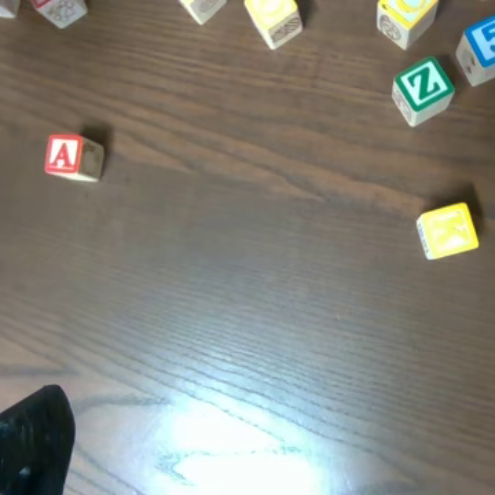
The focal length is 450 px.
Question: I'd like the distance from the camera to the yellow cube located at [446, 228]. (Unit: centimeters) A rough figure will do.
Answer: The depth is 29 cm.

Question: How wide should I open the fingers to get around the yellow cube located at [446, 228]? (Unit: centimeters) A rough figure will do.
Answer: 3 cm wide.

